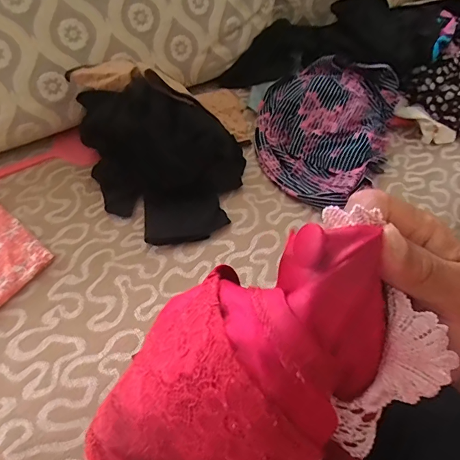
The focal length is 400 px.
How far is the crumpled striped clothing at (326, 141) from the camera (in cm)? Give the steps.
Edges: (326, 56), (326, 206)
Actual size ≈ 26.0 cm
Apparent size = 206 - 56 = 150 px
Depth = focal length · actual size / apparent size = 400 · 26.0 / 150 = 69.3 cm
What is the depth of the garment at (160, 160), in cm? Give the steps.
Edges: (82, 143), (239, 144)
Actual size ≈ 23.3 cm
Apparent size = √((239 - 82)² + (144 - 143)²) = 157 px
Depth = focal length · actual size / apparent size = 400 · 23.3 / 157 = 59.4 cm
